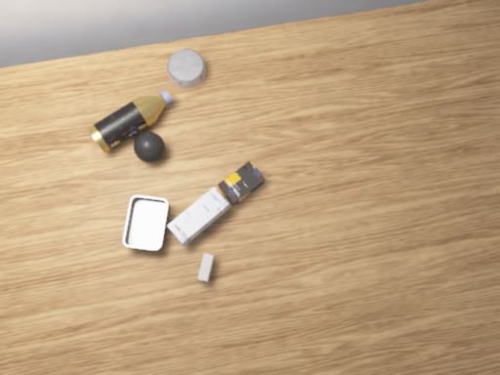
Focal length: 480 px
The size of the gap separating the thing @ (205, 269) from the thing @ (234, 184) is 12cm.
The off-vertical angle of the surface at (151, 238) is 90°.
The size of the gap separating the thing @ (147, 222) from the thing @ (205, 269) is 9cm.
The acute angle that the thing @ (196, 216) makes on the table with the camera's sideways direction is 41°.
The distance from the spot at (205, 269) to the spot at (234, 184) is 19cm.
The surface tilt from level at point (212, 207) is 0°.
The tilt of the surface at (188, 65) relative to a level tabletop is 0°.
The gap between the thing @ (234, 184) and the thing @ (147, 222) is 11cm.
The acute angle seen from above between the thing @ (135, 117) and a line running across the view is 35°.
